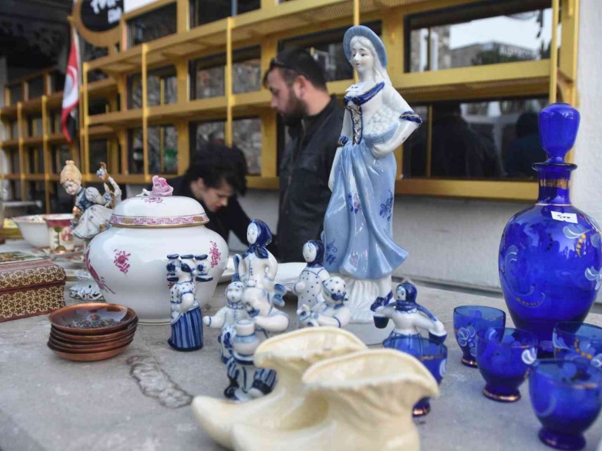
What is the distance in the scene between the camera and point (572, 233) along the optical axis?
89 cm

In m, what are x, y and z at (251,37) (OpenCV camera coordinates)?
(-0.26, -0.97, 2.63)

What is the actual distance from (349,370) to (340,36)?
2.05 metres

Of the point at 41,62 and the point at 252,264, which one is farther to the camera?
the point at 41,62

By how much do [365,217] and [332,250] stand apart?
99 mm

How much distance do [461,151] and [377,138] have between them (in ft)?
3.82

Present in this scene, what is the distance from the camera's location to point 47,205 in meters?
4.92

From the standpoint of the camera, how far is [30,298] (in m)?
1.19

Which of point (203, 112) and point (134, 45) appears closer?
point (203, 112)

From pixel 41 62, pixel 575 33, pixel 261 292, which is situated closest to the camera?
pixel 261 292

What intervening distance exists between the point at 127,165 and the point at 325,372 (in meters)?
3.39

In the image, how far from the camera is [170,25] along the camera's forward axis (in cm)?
314

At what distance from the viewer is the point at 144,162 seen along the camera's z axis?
3298mm

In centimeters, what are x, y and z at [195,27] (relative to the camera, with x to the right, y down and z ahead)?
(-60, -112, 289)

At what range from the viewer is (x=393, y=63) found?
7.03ft

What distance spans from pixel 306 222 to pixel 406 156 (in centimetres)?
60

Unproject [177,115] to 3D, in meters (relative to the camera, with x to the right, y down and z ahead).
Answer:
(-0.74, -0.66, 3.05)

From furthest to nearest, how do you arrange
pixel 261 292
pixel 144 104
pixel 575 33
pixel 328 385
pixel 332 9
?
pixel 144 104 → pixel 332 9 → pixel 575 33 → pixel 261 292 → pixel 328 385

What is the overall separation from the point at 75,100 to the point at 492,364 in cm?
395

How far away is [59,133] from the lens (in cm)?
467

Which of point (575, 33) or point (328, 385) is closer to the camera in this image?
point (328, 385)

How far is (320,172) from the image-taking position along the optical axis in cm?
189

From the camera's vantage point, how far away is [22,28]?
452 centimetres
